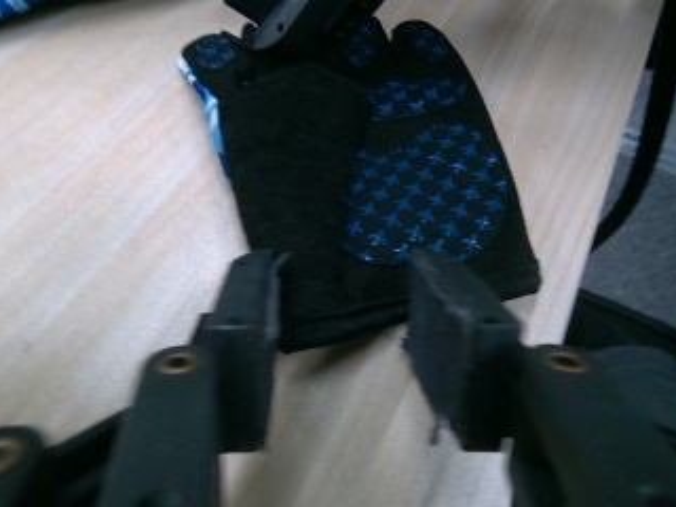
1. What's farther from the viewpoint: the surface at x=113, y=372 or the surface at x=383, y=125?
the surface at x=383, y=125
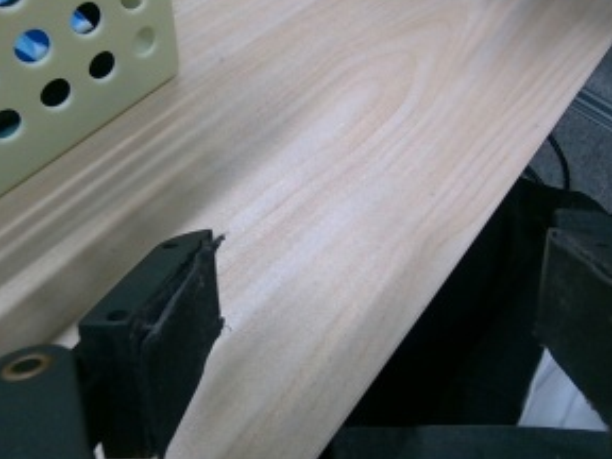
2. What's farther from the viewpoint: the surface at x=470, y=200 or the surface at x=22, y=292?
the surface at x=470, y=200
